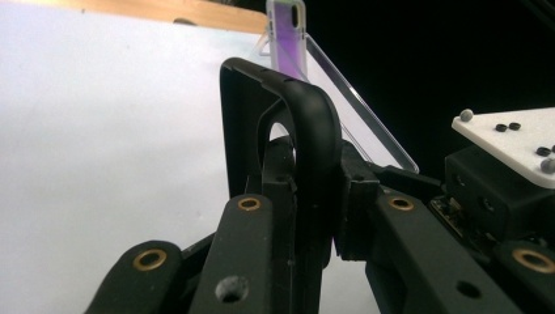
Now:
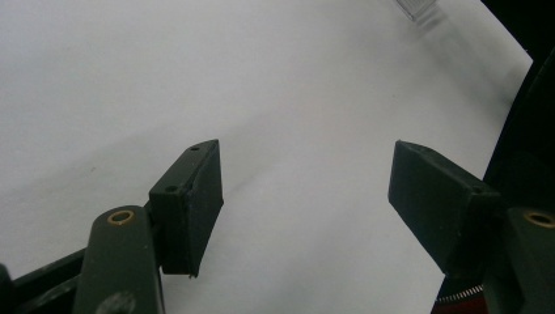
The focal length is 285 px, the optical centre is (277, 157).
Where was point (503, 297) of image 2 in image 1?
on the gripper
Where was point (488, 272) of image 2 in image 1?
on the gripper
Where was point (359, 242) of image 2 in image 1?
out of view
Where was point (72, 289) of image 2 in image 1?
on the gripper
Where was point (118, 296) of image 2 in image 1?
on the gripper
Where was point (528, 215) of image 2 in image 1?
on the gripper
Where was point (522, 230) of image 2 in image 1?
on the gripper
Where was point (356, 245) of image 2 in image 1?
out of view
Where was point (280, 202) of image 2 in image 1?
out of view
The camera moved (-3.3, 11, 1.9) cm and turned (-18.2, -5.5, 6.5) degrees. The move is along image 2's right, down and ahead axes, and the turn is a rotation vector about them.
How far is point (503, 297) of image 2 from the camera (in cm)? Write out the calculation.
In image 1: it moves with the camera, so can't triangulate
Depth by eye ≈ 6.5 cm
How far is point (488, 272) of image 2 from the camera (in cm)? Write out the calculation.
In image 1: it moves with the camera, so can't triangulate
Depth by eye ≈ 7.2 cm
